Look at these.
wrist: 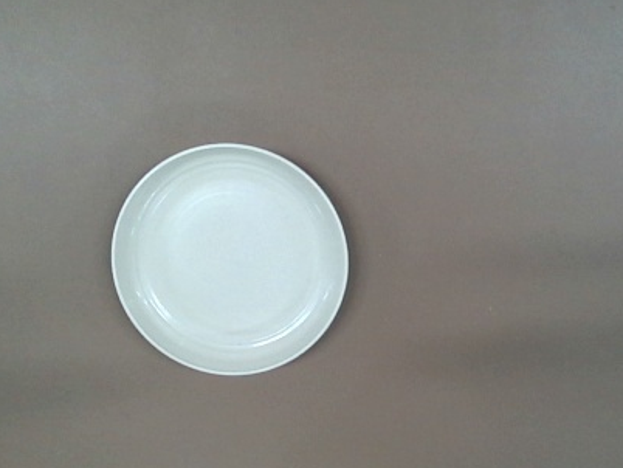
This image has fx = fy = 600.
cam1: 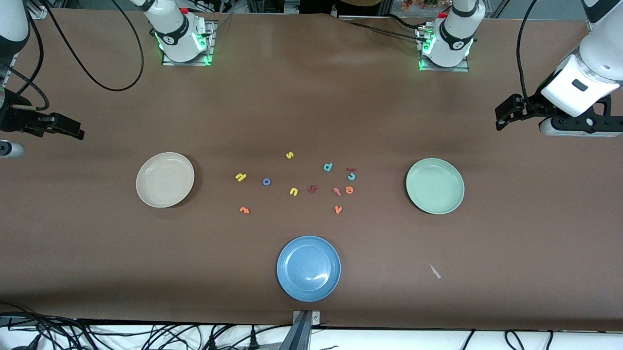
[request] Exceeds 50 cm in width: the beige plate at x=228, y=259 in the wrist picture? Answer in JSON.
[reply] {"value": false}
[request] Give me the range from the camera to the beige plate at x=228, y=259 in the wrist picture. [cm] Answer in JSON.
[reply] {"value_cm": 51.9}
